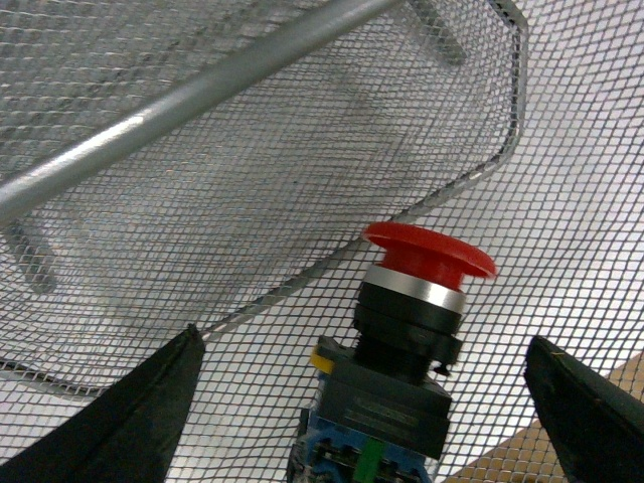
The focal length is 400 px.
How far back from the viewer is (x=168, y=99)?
98 millimetres

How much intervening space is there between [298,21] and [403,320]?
0.08 m

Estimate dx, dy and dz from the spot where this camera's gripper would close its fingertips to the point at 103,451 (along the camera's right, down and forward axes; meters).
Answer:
(-0.044, 0.011, -0.038)

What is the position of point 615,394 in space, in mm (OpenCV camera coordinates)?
(58, 29, 78)

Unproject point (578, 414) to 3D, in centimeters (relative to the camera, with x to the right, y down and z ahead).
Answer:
(5.3, 3.4, 8.2)

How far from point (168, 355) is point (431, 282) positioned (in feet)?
0.22

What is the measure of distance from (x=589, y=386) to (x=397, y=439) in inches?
1.78

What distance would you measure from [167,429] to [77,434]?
0.87 inches

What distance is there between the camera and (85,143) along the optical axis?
9.7 centimetres

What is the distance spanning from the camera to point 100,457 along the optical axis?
6.3cm

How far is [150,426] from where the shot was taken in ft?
0.26

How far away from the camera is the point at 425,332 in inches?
4.23

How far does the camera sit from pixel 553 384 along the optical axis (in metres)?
0.09

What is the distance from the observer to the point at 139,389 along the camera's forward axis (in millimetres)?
76

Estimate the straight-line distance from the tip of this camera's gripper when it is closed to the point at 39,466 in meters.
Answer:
0.07

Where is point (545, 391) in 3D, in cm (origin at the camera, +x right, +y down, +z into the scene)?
(5.2, 3.3, 9.2)

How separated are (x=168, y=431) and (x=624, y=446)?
0.290 feet

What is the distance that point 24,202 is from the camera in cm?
9.8

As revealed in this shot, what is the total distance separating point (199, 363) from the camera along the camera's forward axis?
101 mm
